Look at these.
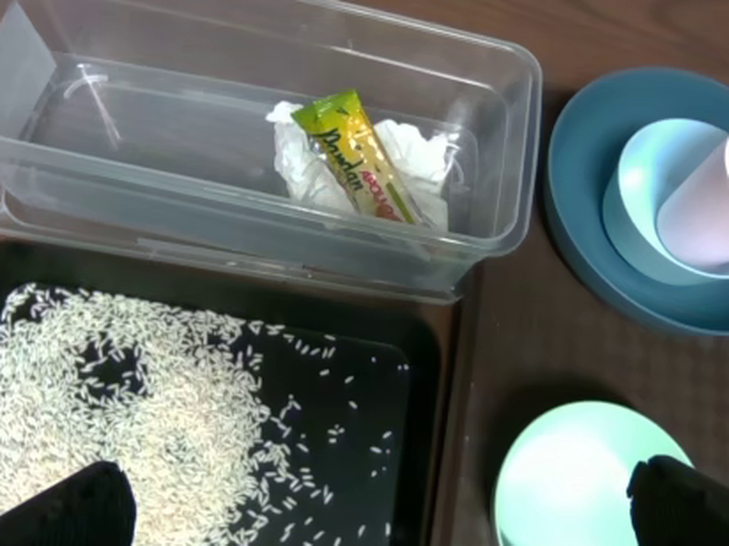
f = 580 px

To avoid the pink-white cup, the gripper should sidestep left.
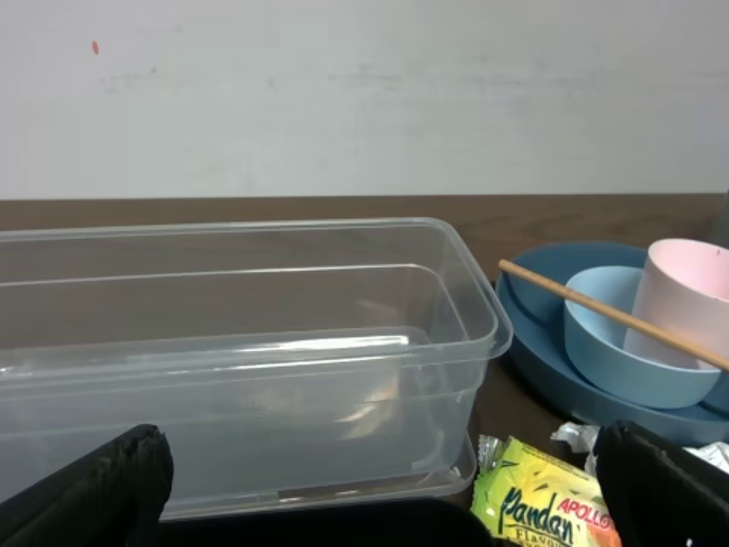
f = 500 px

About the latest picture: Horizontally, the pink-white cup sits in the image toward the right.
